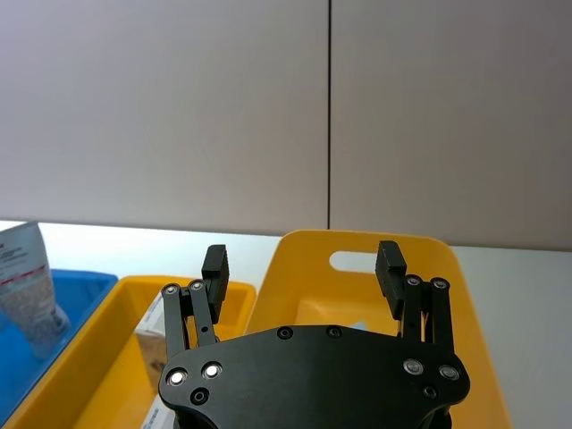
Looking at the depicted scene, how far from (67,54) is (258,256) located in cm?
39.4

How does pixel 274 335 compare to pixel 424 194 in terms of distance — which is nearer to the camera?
pixel 274 335

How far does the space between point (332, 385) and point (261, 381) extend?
0.021 metres

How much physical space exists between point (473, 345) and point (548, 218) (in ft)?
0.943

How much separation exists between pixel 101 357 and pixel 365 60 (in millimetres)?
456

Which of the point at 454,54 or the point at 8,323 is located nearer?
the point at 454,54

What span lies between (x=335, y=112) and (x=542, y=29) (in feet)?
0.757

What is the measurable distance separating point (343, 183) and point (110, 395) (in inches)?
15.13

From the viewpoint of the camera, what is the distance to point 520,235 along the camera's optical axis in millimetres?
504

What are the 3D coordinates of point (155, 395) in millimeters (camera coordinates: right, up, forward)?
(-141, -194, 369)

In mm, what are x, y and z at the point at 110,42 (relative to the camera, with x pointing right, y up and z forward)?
(-233, 224, 457)

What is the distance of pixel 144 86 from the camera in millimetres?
480

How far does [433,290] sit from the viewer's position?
0.149 m

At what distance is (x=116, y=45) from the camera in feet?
1.501

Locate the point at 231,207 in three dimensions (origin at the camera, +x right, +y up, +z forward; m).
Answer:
(-0.090, 0.008, 0.572)

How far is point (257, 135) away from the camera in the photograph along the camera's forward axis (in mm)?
490

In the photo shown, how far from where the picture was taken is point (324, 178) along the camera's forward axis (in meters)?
0.508

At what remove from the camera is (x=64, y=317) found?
1.359 ft

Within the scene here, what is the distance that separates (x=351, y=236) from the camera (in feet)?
1.300

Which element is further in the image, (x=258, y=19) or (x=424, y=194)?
(x=424, y=194)

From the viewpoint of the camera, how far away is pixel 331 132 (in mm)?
469

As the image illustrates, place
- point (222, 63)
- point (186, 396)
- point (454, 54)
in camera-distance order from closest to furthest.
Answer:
point (186, 396), point (454, 54), point (222, 63)

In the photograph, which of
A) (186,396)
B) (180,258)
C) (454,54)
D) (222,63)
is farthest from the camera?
(180,258)
